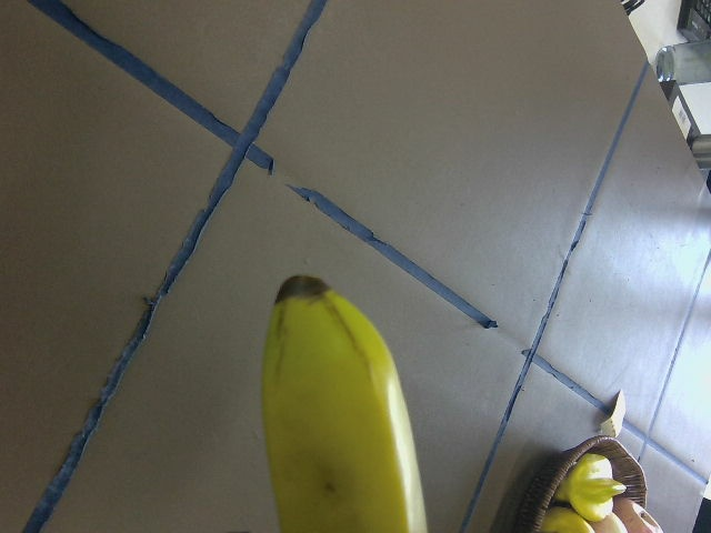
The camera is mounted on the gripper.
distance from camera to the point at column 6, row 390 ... 261 mm
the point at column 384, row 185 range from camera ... 400 mm
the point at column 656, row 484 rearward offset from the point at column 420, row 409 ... 401 mm
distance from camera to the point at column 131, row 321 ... 295 mm
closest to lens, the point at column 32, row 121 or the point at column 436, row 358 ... the point at column 32, row 121
